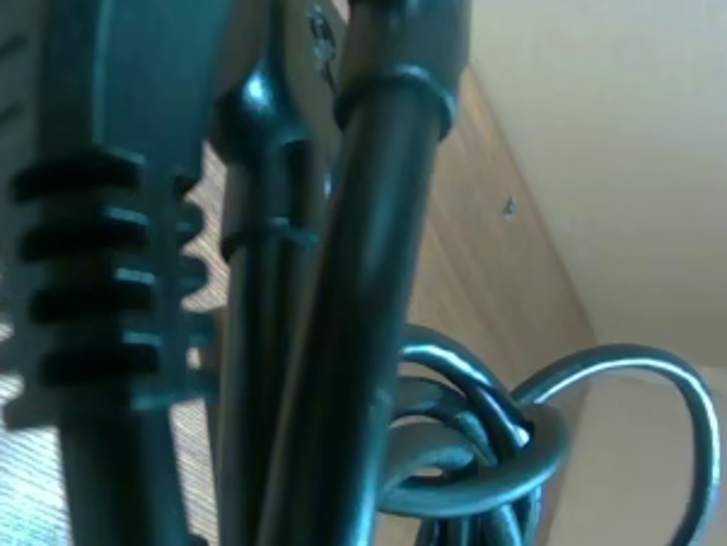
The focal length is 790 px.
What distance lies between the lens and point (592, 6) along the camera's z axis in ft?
1.668

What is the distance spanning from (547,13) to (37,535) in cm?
43.1

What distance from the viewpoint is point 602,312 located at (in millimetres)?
867

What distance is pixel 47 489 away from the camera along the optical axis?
289mm

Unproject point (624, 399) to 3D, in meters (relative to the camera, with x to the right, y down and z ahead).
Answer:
(0.283, 0.141, 0.909)

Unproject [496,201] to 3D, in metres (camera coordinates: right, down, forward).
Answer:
(0.102, -0.056, 0.645)

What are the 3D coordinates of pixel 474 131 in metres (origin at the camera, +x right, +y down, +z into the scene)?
(0.079, -0.104, 0.600)

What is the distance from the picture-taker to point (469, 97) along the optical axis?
586mm

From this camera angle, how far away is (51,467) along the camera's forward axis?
29.1cm

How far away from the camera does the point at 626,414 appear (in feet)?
2.954

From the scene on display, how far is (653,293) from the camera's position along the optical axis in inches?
31.43

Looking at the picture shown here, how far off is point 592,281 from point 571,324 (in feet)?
0.181

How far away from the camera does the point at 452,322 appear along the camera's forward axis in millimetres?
599

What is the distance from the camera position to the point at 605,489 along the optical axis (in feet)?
2.851

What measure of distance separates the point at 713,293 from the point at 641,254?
3.19 inches
